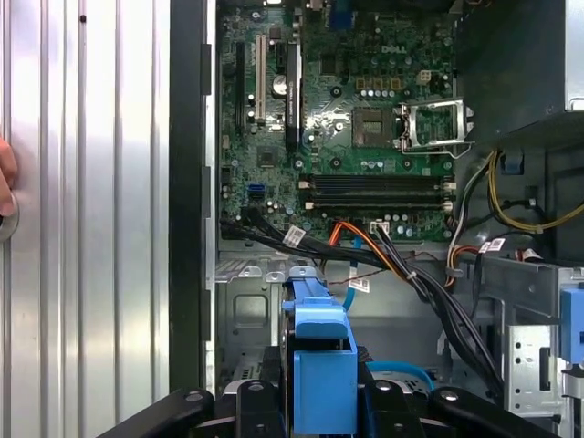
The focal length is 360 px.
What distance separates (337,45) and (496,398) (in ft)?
1.162

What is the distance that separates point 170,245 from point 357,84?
263 mm

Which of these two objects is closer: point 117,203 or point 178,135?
point 178,135

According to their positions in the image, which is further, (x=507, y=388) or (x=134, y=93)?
(x=134, y=93)

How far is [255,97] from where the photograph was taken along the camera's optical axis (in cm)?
36.7

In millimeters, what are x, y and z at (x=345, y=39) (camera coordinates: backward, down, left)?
(-379, -195, -58)

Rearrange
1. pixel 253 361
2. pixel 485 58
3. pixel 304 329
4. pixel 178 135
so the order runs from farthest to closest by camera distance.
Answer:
pixel 253 361, pixel 485 58, pixel 178 135, pixel 304 329

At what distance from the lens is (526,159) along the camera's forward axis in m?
0.394

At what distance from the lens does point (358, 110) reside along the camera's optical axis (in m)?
0.379

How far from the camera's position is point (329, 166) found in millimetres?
379

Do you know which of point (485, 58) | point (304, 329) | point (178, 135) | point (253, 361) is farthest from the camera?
point (253, 361)

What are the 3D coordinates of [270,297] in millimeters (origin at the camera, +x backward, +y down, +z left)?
(-394, 79, 22)

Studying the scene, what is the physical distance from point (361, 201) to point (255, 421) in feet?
0.974

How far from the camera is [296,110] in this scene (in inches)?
12.16

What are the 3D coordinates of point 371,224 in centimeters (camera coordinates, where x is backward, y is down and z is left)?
(-35.8, 0.0, -8.0)

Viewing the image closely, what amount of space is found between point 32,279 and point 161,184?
17.3cm

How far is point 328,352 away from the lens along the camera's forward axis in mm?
125

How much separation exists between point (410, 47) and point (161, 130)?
28.1 centimetres

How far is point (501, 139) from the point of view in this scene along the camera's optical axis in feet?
1.054

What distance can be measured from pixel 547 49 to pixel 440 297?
0.667 feet

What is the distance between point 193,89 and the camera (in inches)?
8.61

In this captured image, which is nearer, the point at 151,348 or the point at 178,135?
the point at 178,135

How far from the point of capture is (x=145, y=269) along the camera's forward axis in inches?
15.42
